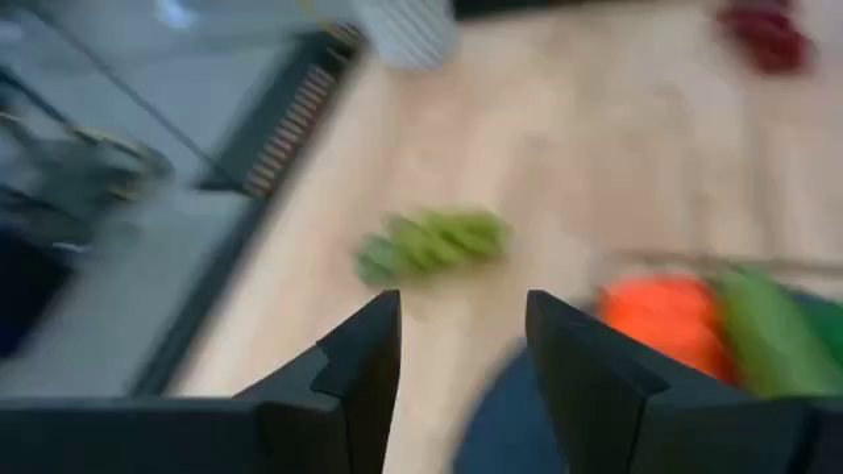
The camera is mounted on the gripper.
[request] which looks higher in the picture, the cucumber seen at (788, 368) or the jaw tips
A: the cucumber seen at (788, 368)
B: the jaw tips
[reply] B
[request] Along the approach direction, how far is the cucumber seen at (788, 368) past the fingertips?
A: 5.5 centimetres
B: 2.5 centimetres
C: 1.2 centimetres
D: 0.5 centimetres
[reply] A
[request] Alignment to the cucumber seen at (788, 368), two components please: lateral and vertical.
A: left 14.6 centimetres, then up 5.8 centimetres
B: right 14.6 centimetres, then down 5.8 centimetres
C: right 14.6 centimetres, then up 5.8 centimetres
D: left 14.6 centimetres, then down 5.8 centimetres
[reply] B
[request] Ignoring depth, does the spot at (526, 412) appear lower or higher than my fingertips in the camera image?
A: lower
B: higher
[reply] A
